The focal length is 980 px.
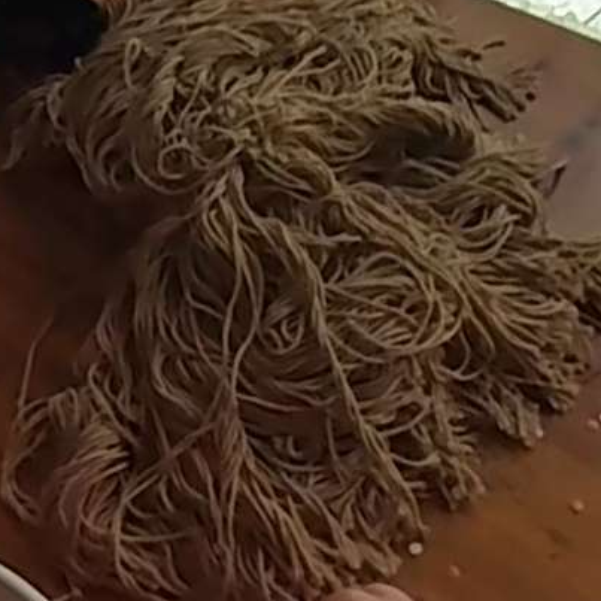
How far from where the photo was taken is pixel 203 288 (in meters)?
0.41

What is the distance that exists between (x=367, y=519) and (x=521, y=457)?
0.08m

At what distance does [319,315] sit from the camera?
15.29 inches

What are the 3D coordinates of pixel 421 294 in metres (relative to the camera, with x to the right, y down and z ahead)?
(0.049, -0.002, 0.400)

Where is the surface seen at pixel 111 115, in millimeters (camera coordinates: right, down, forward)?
(-89, -87, 458)

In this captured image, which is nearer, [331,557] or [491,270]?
[331,557]

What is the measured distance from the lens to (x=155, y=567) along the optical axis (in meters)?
0.38

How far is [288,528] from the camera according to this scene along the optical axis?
1.222 feet

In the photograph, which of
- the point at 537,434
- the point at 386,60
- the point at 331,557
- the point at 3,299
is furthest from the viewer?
the point at 386,60

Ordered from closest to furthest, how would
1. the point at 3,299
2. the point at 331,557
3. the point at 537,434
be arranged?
1. the point at 331,557
2. the point at 537,434
3. the point at 3,299

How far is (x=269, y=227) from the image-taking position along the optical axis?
405mm

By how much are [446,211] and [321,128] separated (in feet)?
0.23

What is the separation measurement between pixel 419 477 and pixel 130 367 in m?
0.13

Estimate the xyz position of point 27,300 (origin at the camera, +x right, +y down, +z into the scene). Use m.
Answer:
(-0.133, 0.000, 0.468)

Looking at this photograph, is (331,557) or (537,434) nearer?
(331,557)

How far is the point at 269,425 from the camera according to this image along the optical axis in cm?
39.0

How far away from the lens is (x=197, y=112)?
448 mm

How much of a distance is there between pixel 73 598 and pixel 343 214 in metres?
0.19

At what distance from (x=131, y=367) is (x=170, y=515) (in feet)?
0.22

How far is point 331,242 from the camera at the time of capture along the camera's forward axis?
411 millimetres

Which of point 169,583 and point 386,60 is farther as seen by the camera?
point 386,60

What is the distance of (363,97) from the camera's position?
493mm

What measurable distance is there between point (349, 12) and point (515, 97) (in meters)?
0.10
